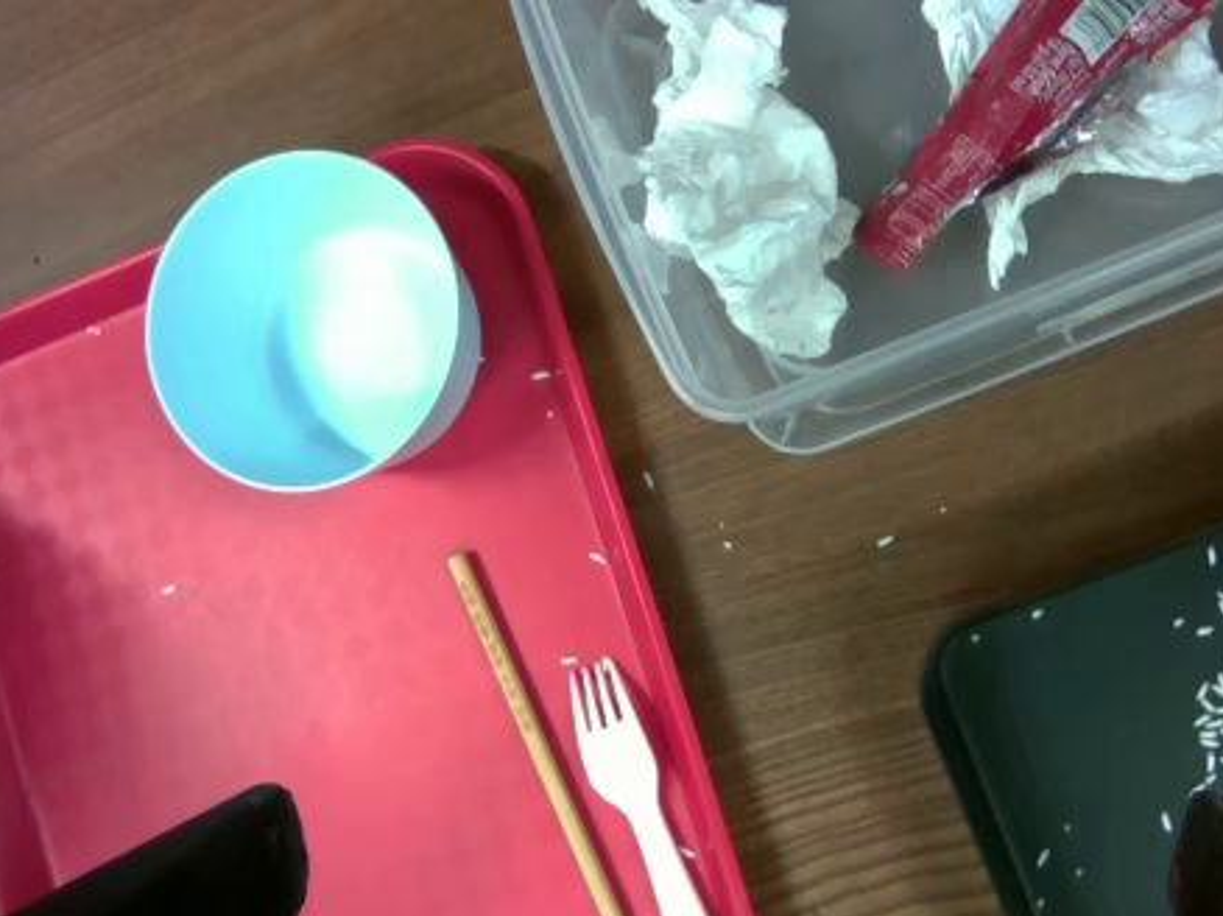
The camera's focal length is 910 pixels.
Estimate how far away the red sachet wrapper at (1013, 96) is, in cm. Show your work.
Actual size ~ 3.9 cm
Edge pixels: (980, 58), (1055, 145)
Size in the image = sqrt((1055 - 980)**2 + (145 - 58)**2) = 115 px
Distance from the camera = focal length * actual size / size in the image = 910 * 3.9 / 115 = 30.9 cm
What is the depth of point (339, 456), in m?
0.349
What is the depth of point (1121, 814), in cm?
31.0
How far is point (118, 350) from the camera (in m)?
0.374
